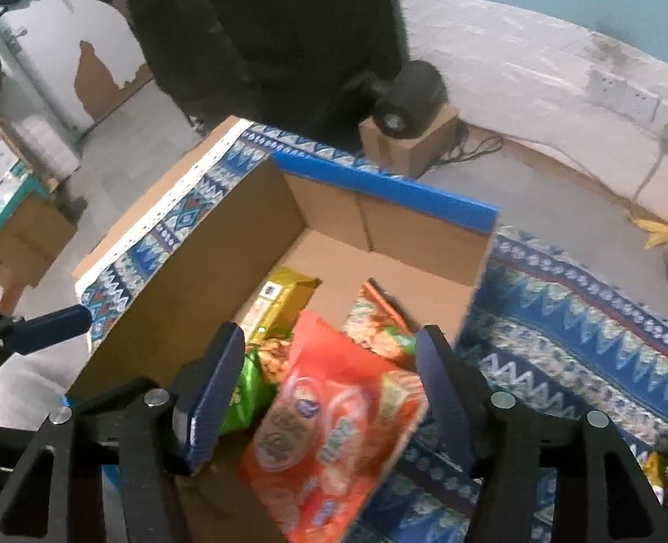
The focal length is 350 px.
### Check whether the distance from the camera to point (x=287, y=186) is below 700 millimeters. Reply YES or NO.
YES.

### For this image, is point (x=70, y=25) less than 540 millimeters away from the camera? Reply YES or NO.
NO.

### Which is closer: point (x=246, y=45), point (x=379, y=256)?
point (x=379, y=256)

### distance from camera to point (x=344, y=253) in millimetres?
369

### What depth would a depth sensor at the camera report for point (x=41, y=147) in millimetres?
1253

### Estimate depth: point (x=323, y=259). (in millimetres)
371

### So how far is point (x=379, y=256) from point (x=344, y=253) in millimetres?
38

